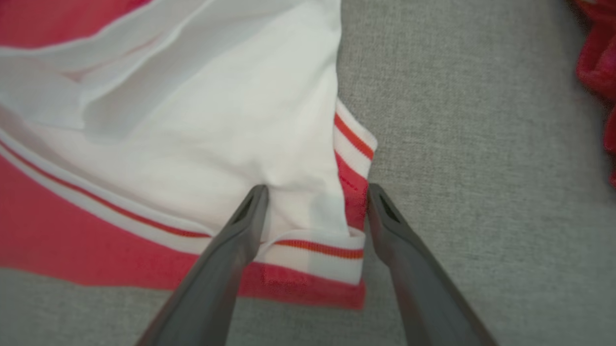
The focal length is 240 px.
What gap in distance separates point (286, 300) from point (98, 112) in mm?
115

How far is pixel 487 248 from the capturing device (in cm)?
9.7

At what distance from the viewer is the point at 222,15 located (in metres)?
0.11

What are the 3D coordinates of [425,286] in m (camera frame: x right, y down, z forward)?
(0.031, 0.030, 0.064)

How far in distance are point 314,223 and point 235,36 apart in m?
0.09

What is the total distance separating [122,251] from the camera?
0.323 feet

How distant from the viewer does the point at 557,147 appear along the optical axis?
102 millimetres

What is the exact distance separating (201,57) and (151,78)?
2.4cm

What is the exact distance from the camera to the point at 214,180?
0.10 meters

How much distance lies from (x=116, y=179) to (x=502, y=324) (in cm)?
17.0

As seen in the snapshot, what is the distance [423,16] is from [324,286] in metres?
0.13

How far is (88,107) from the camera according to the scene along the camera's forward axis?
0.10 meters

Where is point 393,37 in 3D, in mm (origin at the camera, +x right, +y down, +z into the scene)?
(39, -62, 109)

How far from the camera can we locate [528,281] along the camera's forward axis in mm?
95

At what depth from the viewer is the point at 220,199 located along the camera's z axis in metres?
0.10

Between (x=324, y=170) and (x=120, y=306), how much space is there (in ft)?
0.33

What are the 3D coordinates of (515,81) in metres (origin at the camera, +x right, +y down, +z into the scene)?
(0.093, -0.041, 0.106)

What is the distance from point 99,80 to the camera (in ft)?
0.35
